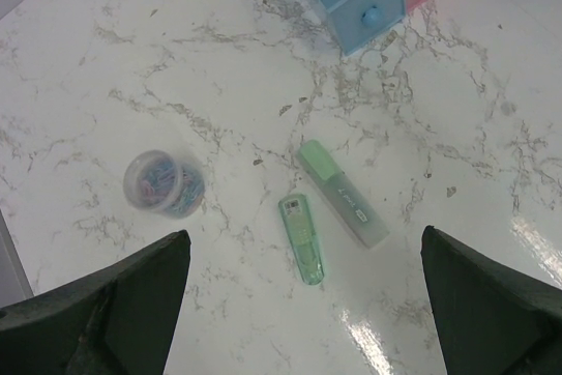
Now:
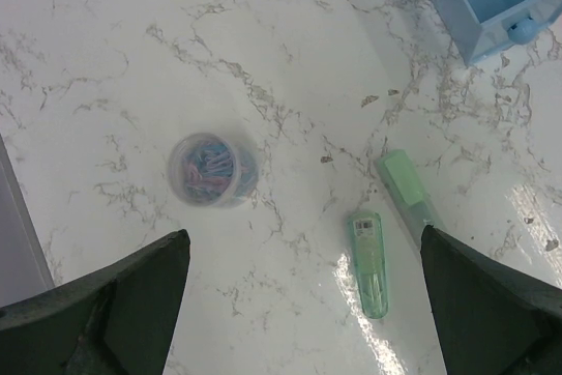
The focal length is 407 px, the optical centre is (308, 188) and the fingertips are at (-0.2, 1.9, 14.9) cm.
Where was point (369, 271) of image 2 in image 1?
[302, 243]
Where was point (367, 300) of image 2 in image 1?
[305, 269]
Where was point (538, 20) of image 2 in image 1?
[385, 10]
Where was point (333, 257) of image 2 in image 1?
[274, 240]
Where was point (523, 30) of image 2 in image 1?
[371, 16]
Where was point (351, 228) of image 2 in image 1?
[282, 210]
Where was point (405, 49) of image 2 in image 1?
[306, 66]
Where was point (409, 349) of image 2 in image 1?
[349, 308]
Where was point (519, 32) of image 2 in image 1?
[368, 18]
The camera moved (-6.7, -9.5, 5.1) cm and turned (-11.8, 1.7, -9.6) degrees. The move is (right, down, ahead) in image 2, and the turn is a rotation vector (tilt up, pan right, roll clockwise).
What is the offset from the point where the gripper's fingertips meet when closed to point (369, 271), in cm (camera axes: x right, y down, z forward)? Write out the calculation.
In image 1: (302, 243)
Lens distortion: small
Corrected for the turn = (302, 243) rotated by (11.8, -1.7, 9.6) degrees = (288, 156)
Disparity in y = 156 - 271 = -115 px
Pixels from centre = 156 - 188 = -32 px
Depth = (focal length × move down - pixels from centre × move ahead) / disparity = (407 × (-9.5) - (-32) × 5.1) / (-115) = (-3866.5 - (-163.2)) / (-115) = -3703.3 / (-115) = 32.2 cm
Right of the camera = (x - centre x) × depth / focal length = (369 - 308) × 32.2 / 407 = 4.8 cm
Down from the camera = (y - centre y) × depth / focal length = (271 - 188) × 32.2 / 407 = 6.6 cm
Offset = (right, down, depth) - fingertips = (4.8, 6.6, 32.2) - (-0.2, 1.9, 14.9) = (5.0, 4.7, 17.3) cm
Between the fingers? no
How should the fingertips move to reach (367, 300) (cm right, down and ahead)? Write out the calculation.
In image 1: (305, 269)
Lens distortion: small
Corrected for the turn = (305, 269) rotated by (11.8, -1.7, 9.6) degrees = (287, 182)
Disparity in y = 182 - 300 = -118 px
Pixels from centre = 182 - 188 = -6 px
Depth = (focal length × move down - pixels from centre × move ahead) / disparity = (407 × (-9.5) - (-6) × 5.1) / (-118) = (-3866.5 - (-30.6)) / (-118) = -3835.9 / (-118) = 32.5 cm
Right of the camera ≈ 4.8 cm
Down from the camera ≈ 9.1 cm
Offset = (right, down, depth) - fingertips = (4.8, 9.1, 32.5) - (-0.2, 1.9, 14.9) = (5.0, 7.2, 17.6) cm
Between the fingers? no
